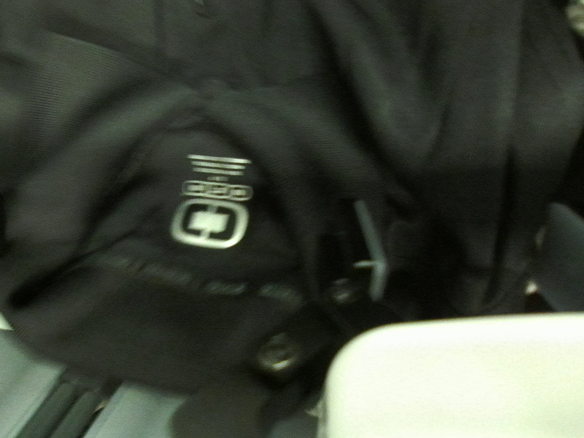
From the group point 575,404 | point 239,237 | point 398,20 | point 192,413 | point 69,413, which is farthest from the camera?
point 69,413

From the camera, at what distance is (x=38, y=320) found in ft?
0.658

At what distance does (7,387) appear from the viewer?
0.389 metres

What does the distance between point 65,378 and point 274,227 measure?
12.31 inches

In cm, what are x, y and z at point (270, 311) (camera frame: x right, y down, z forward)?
(-1.0, 4.3, 20.0)

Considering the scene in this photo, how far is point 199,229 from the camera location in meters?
0.215

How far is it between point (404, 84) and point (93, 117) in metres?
0.142

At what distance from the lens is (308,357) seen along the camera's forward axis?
9.6 centimetres

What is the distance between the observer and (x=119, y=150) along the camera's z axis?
0.674ft

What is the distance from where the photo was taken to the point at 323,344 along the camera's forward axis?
3.61 inches

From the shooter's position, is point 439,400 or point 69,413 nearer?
point 439,400

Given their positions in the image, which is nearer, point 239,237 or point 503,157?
point 503,157

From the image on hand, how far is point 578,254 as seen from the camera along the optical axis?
145 mm

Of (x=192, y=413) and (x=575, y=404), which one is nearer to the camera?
(x=575, y=404)

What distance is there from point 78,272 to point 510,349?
198mm

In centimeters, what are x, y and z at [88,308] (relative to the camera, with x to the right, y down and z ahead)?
(-9.8, 4.3, 20.5)

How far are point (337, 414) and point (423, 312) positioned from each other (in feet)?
0.400

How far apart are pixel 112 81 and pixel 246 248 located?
3.96 inches

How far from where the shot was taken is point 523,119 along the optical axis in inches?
6.31

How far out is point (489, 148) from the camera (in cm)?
16.1

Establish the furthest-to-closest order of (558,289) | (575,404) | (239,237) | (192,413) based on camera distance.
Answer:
(239,237), (558,289), (192,413), (575,404)

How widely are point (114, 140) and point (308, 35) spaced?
0.330ft

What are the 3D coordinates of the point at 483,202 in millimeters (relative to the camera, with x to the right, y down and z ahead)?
(70, -6, 164)
